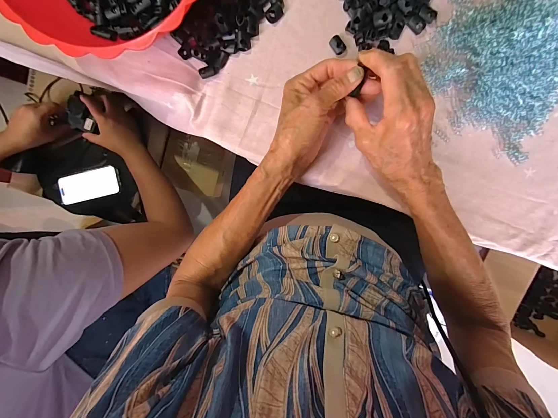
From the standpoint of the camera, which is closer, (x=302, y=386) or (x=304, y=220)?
(x=302, y=386)

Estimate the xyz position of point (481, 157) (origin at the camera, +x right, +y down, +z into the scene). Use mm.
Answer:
(257, -65, 338)

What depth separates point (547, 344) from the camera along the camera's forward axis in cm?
86.8

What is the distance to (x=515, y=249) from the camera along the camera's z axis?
13.56 inches

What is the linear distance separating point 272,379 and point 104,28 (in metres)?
0.422

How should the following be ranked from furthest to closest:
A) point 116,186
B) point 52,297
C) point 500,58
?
point 116,186 > point 52,297 > point 500,58

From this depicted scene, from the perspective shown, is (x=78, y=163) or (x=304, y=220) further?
(x=78, y=163)

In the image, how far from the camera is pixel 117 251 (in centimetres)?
42.0

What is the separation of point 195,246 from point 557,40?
0.469m

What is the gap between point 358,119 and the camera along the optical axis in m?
0.279

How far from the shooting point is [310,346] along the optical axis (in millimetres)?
230

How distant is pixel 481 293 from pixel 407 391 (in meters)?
0.174

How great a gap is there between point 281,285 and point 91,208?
0.620 m

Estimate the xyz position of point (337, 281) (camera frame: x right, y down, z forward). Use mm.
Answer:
(69, 85, 311)

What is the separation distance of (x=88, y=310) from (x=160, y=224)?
0.195m

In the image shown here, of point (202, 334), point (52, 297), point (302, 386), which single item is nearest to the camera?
point (302, 386)

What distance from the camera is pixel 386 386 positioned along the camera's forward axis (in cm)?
21.8

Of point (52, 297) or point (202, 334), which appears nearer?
point (202, 334)

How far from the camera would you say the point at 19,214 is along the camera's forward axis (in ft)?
4.229

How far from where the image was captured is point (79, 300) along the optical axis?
364mm

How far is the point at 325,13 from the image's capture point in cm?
32.6

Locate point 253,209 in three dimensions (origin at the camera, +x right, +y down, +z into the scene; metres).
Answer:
(-0.032, 0.001, 0.325)

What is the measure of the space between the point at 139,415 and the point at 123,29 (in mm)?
392
